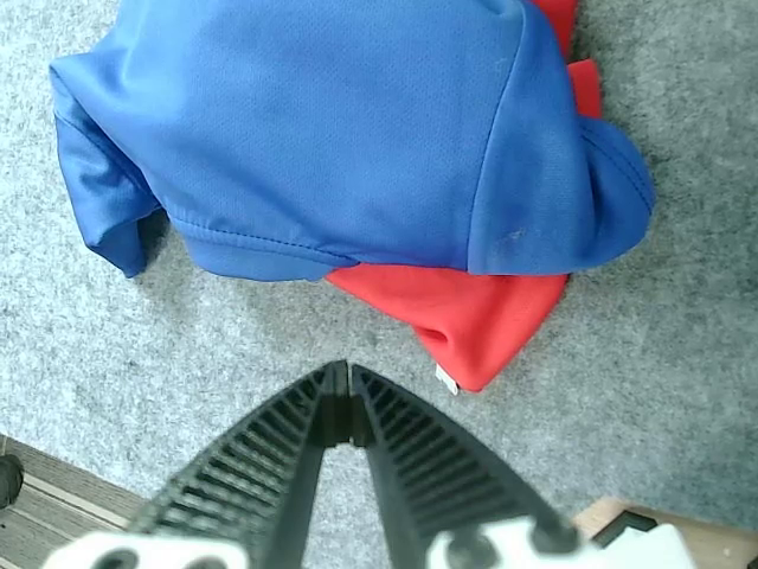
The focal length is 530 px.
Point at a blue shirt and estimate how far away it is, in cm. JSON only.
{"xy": [345, 132], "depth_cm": 19.8}
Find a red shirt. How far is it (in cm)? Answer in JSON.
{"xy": [474, 320], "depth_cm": 23.6}
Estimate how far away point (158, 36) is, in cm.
21.6
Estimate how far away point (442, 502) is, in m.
0.08
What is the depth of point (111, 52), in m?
0.25
